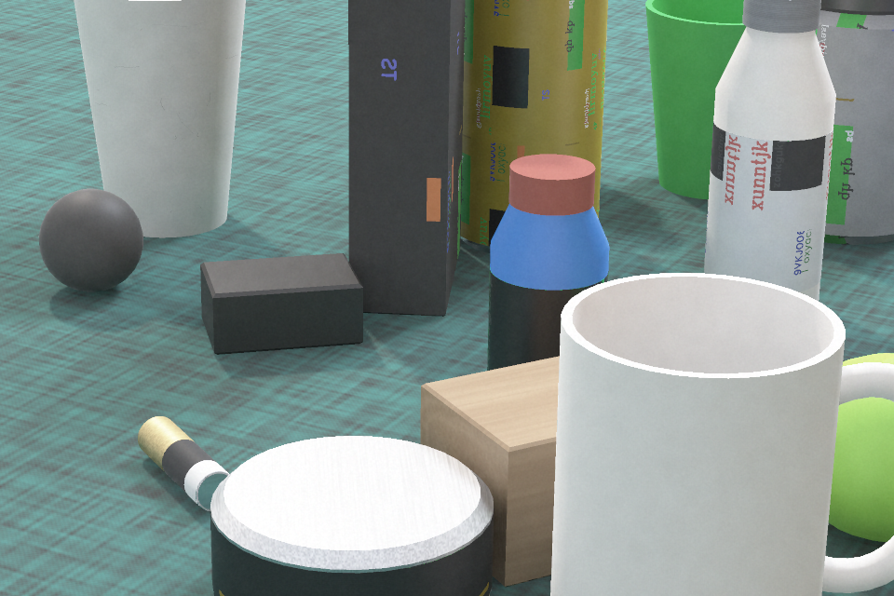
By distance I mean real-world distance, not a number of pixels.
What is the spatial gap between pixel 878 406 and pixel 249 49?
2.225 feet

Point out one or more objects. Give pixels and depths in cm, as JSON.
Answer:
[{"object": "battery", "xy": [182, 459], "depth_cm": 70.1}, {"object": "block", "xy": [281, 304], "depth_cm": 81.5}]

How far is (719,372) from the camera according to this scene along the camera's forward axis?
0.620 metres

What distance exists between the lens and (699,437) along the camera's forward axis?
0.548 metres

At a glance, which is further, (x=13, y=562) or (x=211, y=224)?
(x=211, y=224)

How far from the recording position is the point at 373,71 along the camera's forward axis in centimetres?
82.4

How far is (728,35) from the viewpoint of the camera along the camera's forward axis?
38.02 inches

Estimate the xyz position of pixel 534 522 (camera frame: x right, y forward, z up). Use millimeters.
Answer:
(27, 645, -69)

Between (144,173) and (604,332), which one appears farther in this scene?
(144,173)

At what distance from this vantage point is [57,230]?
2.811 ft

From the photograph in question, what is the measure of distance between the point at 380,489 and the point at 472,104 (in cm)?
31.1

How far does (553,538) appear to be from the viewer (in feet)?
1.965

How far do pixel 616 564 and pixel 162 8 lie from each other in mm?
414

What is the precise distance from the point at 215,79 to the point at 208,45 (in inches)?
0.69

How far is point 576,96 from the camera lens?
902mm

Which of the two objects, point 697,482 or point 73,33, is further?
point 73,33

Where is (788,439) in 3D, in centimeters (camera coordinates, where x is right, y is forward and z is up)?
(9.0, 55.4, -3.7)

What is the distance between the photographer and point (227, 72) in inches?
36.48
